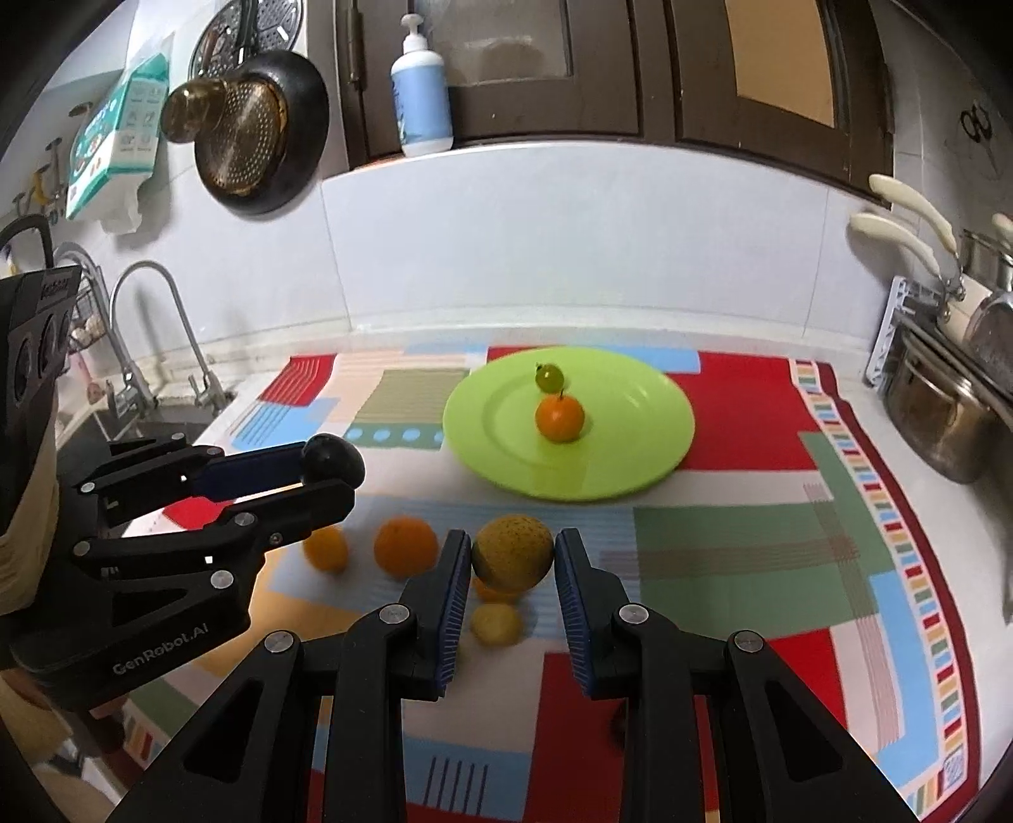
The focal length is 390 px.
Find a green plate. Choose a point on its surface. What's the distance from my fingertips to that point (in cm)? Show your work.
Where the fingertips would meet: pixel (515, 542), depth ≈ 12.9 cm
Green plate: pixel (638, 430), depth ≈ 31.7 cm
Forward = object depth - fingertip depth = 31.7 - 12.9 = 18.8 cm
Right of the fingertips ≈ 10.5 cm
Down from the fingertips ≈ -4.1 cm
Distance = √(forward² + right² + down²) = √(18.8² + 10.5² + (-4.1)²) = 21.9 cm
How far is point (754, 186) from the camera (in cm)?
28.7
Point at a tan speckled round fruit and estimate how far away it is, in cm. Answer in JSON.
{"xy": [511, 552], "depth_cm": 10.8}
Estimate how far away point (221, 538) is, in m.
0.081
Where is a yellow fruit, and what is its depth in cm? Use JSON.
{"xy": [325, 549], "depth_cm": 22.1}
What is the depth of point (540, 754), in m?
0.142
